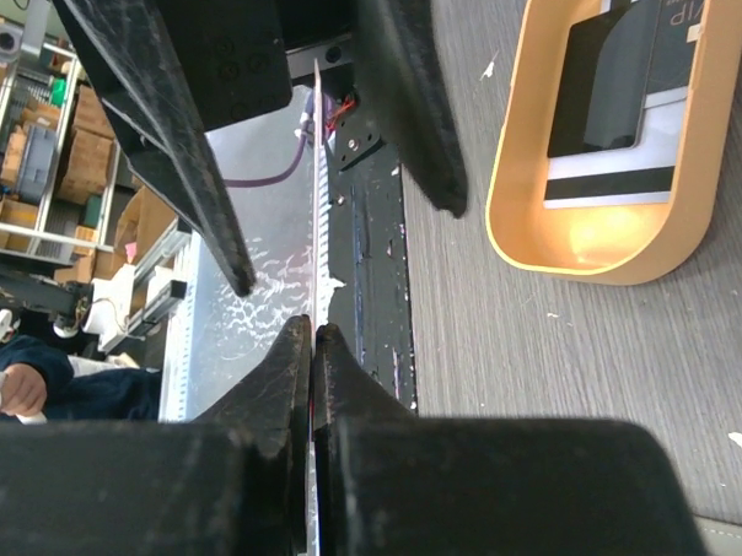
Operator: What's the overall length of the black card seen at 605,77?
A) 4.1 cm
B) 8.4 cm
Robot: B) 8.4 cm
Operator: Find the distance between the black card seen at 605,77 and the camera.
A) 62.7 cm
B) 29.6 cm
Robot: B) 29.6 cm
